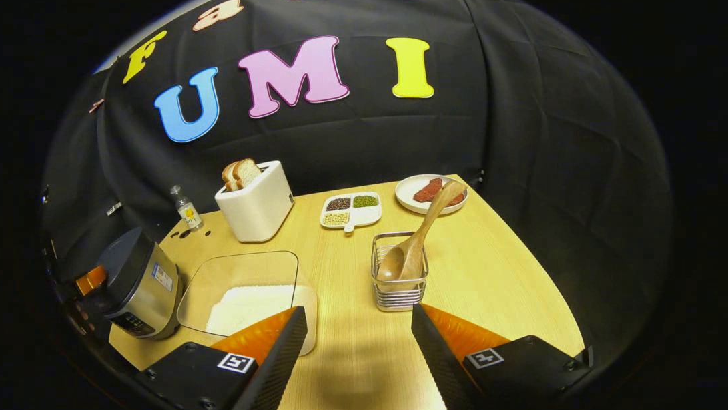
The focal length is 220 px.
(1) Report the depth value at the spot at column 269, row 189.
Solution: ~0.502 m
(2) Estimate the distance from the camera to the spot at column 183, row 253.
Solution: ~0.483 m
(3) Compare the depth of the spot at column 283, row 117 and the spot at column 476, row 187; which is closer to the camera?
Solution: the spot at column 283, row 117
